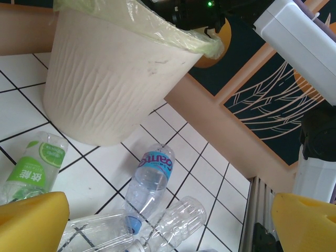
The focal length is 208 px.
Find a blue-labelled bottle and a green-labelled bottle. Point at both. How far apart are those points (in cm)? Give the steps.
Blue-labelled bottle: at (152, 173), depth ~ 40.4 cm
Green-labelled bottle: at (37, 168), depth ~ 29.6 cm
Difference across the image ~ 16.2 cm
Depth difference = 40.4 - 29.6 = 10.8 cm
Straight-line distance = sqrt(difference across the image**2 + depth difference**2) = sqrt(16.2**2 + 10.8**2) = 19.5 cm
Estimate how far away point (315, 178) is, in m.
0.350
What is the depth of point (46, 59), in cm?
53.3
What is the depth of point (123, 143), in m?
0.498
